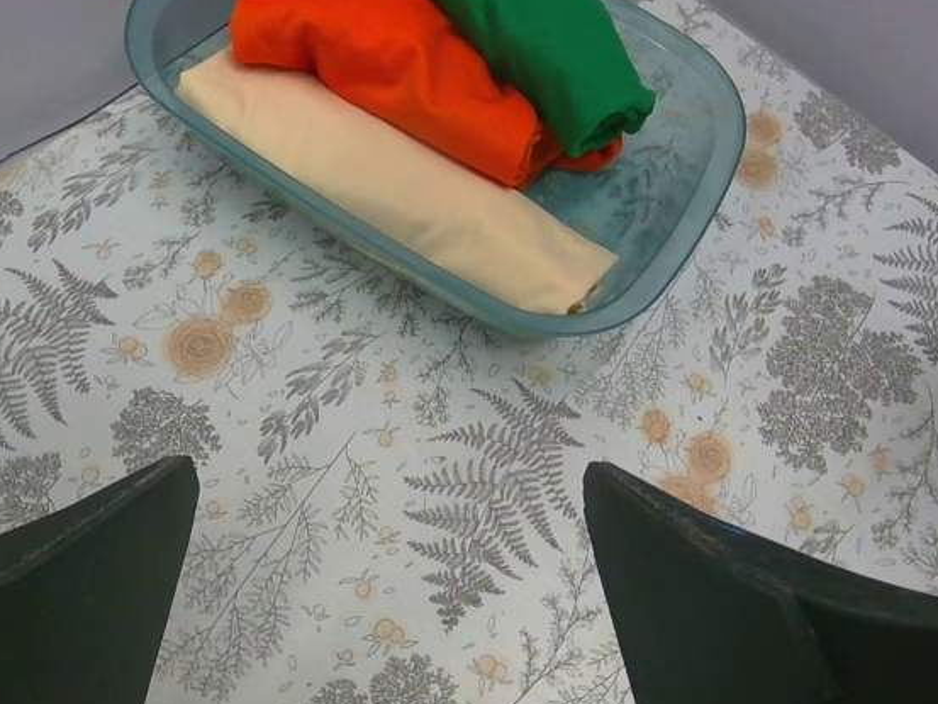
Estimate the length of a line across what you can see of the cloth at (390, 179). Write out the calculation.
True size ≈ 27.0 cm
Opposite edges: (194, 68), (588, 291)
Size in the image = √((588 - 194)² + (291 - 68)²) = 453 px
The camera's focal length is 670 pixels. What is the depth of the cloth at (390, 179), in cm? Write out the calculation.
Distance = focal length · true size / size in the image = 670 · 27.0 / 453 = 39.9 cm
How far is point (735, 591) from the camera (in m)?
0.084
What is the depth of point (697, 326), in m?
0.451
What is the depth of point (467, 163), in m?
0.398
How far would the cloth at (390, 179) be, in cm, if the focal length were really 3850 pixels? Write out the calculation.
Distance = focal length · true size / size in the image = 3850 · 27.0 / 453 = 229.5 cm
